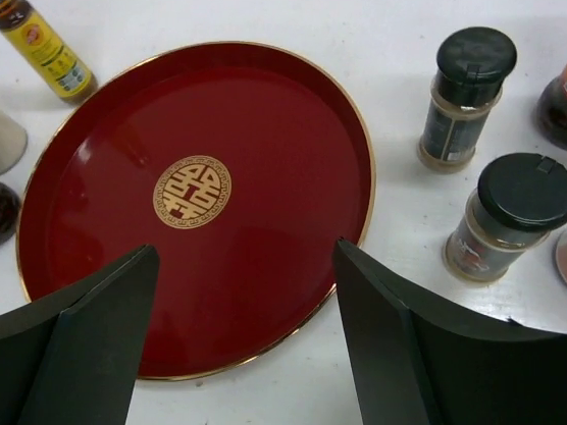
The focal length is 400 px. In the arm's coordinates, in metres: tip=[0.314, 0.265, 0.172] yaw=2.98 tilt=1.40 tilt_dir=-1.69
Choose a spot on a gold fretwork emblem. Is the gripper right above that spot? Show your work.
Gold fretwork emblem: at (193, 189)
Where the gripper would land: (298, 325)
Error right in the picture ≈ -0.085 m
Error up in the picture ≈ 0.122 m
Picture right, in the arm's axes = (cos(yaw), sin(yaw)) = (cos(2.98), sin(2.98)) = (-0.987, 0.161)
Picture up, in the arm's axes = (-sin(yaw), cos(yaw)) = (-0.161, -0.987)
Move = error right × picture right + error up × picture up = -0.085 × (-0.987, 0.161) + 0.122 × (-0.161, -0.987) = (0.064, -0.134) m
Goal = tip + move = (0.314, 0.265) + (0.064, -0.134) = (0.378, 0.131) m
Length of the move = √(0.064² + (-0.134)²) = 0.148 m
Lined up (within 0.02 m)? 0.148 ≥ 0.02, so no
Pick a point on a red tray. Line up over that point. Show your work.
Red tray: at (222, 155)
Where the gripper would land: (298, 325)
Error right in the picture ≈ -0.059 m
Error up in the picture ≈ 0.151 m
Picture right, in the arm's axes = (cos(yaw), sin(yaw)) = (cos(2.98), sin(2.98)) = (-0.987, 0.161)
Picture up, in the arm's axes = (-sin(yaw), cos(yaw)) = (-0.161, -0.987)
Move = error right × picture right + error up × picture up = -0.059 × (-0.987, 0.161) + 0.151 × (-0.161, -0.987) = (0.034, -0.159) m
Goal = tip + move = (0.314, 0.265) + (0.034, -0.159) = (0.348, 0.106) m
Length of the move = √(0.034² + (-0.159)²) = 0.163 m
Lined up to begin with (within 0.02 m)? 0.163 ≥ 0.02, so no
